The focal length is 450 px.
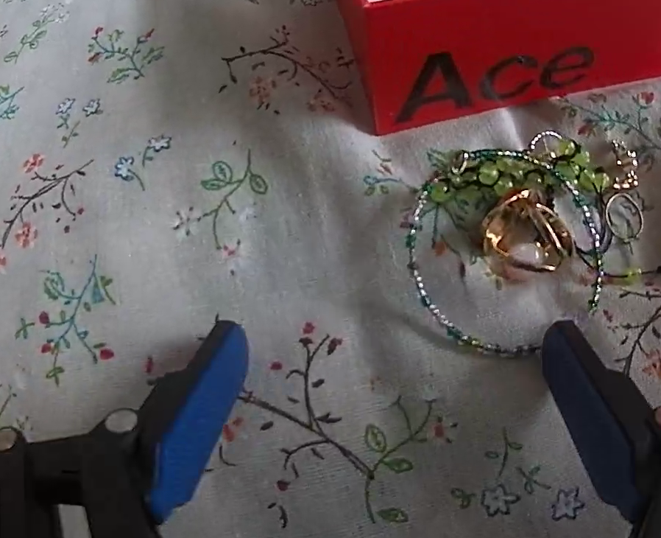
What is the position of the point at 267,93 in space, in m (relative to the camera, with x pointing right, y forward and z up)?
(-0.023, 0.150, 0.061)

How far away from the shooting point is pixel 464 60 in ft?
0.384

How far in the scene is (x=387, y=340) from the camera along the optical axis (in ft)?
0.404

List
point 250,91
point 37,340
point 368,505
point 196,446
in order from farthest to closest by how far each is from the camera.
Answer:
point 250,91 > point 37,340 > point 368,505 > point 196,446

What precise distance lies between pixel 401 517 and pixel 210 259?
92mm

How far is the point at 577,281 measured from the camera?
122 millimetres

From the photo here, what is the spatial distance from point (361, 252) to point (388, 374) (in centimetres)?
3.6

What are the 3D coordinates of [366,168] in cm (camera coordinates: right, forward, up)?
(1.1, 13.7, 3.1)

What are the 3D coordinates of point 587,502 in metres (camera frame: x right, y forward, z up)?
(0.064, 0.094, -0.065)

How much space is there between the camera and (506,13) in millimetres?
101

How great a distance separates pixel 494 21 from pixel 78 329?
0.506 feet

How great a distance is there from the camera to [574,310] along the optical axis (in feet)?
0.389

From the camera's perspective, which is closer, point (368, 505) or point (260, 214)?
point (368, 505)

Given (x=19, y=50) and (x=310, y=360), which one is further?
(x=19, y=50)

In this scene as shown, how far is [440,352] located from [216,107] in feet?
0.366

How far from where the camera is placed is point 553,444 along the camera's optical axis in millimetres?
103

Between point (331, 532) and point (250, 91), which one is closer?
point (331, 532)

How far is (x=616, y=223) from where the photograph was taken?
12.7 centimetres

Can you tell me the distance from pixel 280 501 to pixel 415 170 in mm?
106

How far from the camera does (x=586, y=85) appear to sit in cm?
13.6

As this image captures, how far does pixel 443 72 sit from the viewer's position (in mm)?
121

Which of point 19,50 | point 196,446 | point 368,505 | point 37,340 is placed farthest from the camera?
point 19,50
